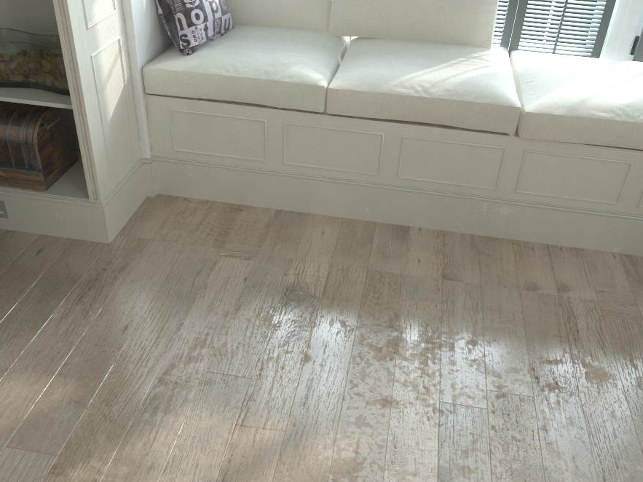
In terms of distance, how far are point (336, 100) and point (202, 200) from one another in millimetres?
826

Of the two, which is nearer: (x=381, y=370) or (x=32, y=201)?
(x=381, y=370)

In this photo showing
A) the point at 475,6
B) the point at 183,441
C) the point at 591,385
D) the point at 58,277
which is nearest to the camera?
the point at 183,441

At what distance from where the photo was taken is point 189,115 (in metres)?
2.79

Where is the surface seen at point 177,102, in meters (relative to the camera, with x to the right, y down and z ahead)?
(-0.62, -0.59, 2.76)

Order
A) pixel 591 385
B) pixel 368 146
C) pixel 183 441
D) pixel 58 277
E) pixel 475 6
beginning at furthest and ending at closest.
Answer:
pixel 475 6, pixel 368 146, pixel 58 277, pixel 591 385, pixel 183 441

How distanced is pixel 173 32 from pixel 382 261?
4.31 ft

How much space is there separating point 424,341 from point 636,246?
115 cm

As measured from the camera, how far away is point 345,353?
2.22 m

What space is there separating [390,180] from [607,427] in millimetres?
1299

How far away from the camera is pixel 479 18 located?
294 centimetres

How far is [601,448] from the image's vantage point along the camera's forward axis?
1934mm

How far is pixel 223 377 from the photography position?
83.0 inches

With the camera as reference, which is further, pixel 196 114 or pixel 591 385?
pixel 196 114

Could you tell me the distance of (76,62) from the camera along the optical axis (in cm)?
226

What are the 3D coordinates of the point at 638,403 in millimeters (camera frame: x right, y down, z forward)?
(1033, 530, 2088)

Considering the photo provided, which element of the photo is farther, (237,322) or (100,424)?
(237,322)

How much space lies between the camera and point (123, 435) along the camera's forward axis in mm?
1909

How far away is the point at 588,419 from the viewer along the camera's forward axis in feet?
6.65

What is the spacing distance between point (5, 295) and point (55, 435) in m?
0.73

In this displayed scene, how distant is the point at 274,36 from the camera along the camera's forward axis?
118 inches

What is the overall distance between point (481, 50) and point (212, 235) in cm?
149

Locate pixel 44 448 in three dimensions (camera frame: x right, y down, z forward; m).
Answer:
(-0.79, 0.59, 1.86)
